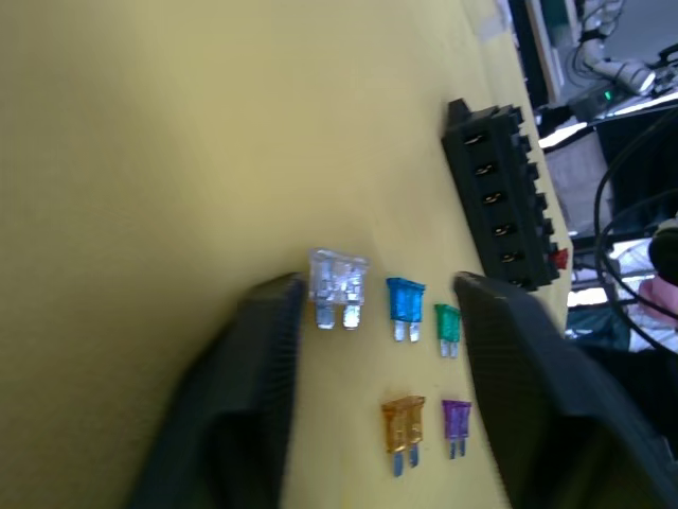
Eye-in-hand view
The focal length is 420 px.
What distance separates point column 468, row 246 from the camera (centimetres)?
20.2
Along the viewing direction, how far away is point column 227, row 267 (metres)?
0.079
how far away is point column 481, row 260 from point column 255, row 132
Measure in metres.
0.157
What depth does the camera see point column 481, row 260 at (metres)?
0.215
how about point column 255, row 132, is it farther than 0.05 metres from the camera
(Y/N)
Y
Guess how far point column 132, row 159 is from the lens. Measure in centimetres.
6.7
